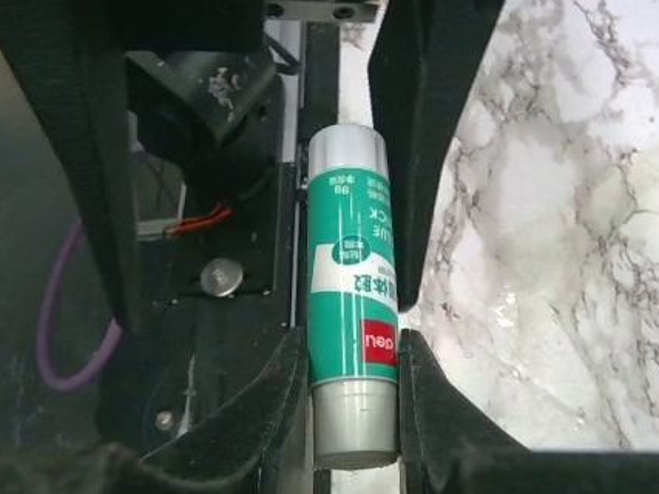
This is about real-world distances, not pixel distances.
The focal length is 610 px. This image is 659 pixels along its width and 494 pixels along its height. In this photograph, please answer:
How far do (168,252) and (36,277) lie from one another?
10.2cm

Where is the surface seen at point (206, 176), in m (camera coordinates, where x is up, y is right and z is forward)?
(0.049, -0.085, 0.434)

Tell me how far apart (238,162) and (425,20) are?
1.040ft

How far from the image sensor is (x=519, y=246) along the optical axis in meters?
0.403

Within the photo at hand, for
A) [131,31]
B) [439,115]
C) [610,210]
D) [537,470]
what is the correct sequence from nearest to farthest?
[537,470], [439,115], [131,31], [610,210]

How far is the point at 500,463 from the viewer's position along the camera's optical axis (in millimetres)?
32

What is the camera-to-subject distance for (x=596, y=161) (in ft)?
1.389

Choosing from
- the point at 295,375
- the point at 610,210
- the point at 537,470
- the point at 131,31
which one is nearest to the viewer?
the point at 537,470

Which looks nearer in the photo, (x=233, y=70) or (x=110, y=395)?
(x=233, y=70)

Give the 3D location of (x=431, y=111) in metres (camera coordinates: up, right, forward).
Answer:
(0.030, 0.023, 0.132)

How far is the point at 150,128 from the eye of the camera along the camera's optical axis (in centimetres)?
37.9

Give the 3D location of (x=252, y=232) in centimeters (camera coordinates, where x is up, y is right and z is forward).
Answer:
(1.0, -5.4, 44.3)

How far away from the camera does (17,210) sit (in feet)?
1.639

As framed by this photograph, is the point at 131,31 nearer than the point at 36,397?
Yes

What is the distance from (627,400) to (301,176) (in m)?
0.278

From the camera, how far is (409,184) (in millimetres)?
140

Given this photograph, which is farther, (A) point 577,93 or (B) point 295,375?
(A) point 577,93

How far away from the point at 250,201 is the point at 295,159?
5.2cm

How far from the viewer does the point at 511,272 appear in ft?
1.295

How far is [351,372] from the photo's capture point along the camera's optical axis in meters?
0.115

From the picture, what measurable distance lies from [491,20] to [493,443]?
88 millimetres

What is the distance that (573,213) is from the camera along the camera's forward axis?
407mm

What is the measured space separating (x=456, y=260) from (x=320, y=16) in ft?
0.847
